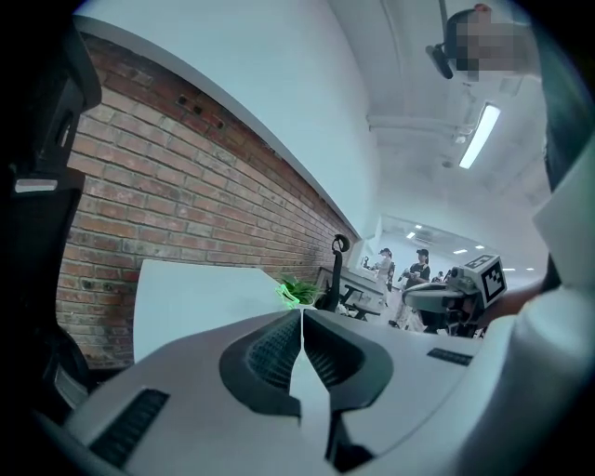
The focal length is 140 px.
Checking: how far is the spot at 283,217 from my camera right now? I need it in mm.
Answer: ~975 millimetres
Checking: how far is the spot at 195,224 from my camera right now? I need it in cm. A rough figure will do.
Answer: ~53 centimetres
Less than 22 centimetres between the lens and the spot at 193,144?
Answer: no
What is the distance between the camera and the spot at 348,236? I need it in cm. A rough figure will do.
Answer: ~240 centimetres
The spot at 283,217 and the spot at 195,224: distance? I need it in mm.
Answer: ~565 millimetres
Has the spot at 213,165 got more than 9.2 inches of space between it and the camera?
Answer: yes
